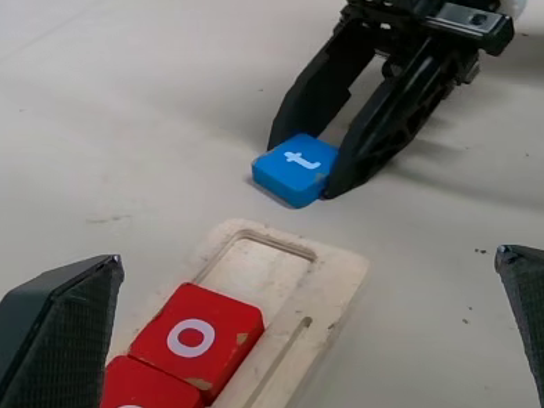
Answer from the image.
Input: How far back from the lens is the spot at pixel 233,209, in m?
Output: Close to 0.225 m.
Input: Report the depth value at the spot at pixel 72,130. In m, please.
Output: I'd estimate 0.285 m.
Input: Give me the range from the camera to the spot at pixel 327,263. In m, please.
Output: It's roughly 0.191 m from the lens.
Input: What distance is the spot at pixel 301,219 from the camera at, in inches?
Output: I'd say 8.5 in.
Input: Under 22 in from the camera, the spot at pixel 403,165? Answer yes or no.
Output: Yes
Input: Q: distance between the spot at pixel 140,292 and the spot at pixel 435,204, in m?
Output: Approximately 0.117 m.
